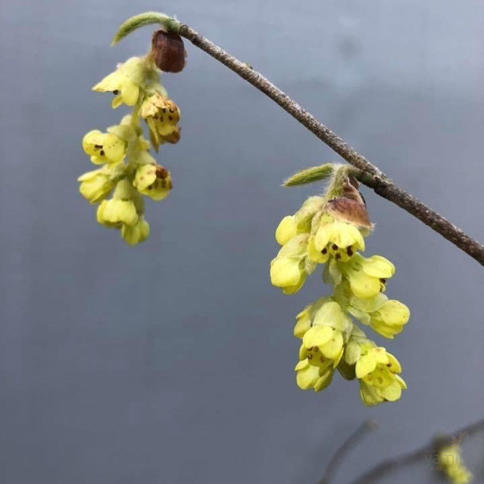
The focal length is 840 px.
Figure out the length of the small flower stalk at (349, 297). (in mm)

37mm

Sanity check: how long is the pale yellow flower at (374, 311) really? (in mm)

12mm

